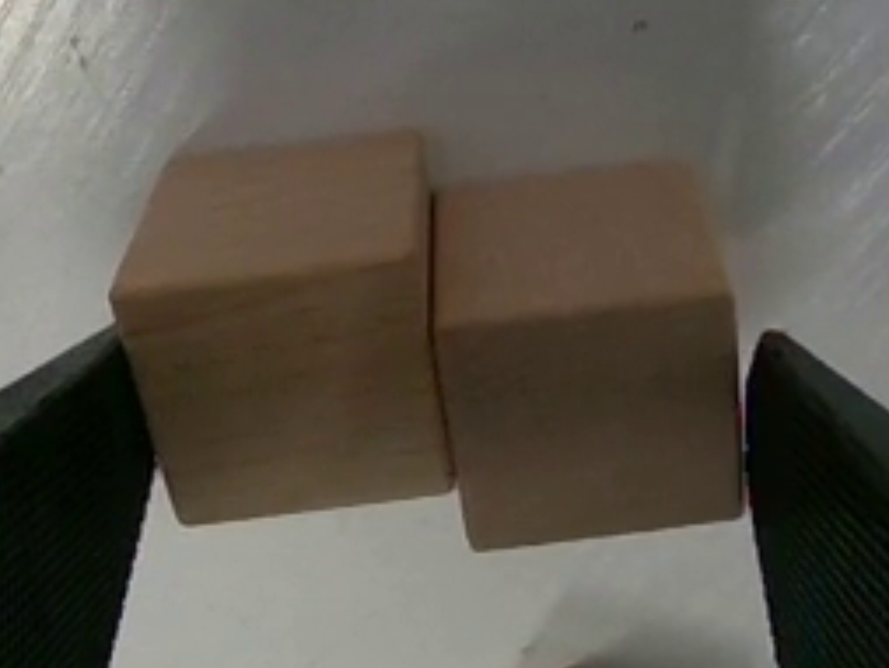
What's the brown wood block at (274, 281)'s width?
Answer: The width across the brown wood block at (274, 281) works out to 0.029 meters.
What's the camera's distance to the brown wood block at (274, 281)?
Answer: Along the camera's viewing axis, the brown wood block at (274, 281) is 0.130 meters out.
